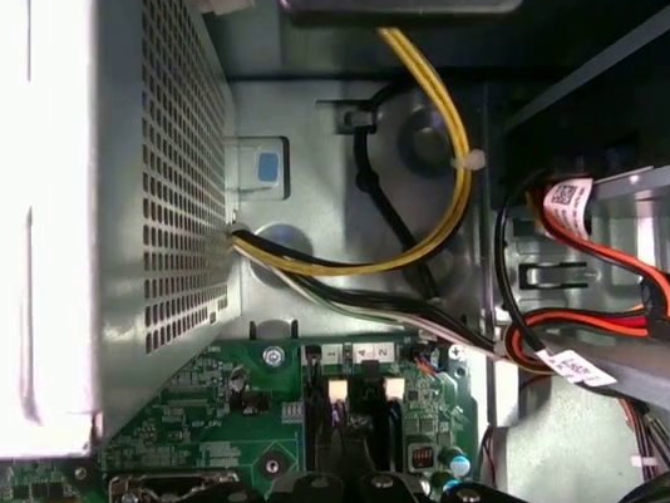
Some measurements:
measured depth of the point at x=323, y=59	7.5 in.
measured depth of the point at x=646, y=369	4.8 in.
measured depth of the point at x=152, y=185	3.2 in.
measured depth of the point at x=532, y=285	8.3 in.
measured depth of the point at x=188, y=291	4.2 in.
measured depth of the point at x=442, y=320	7.7 in.
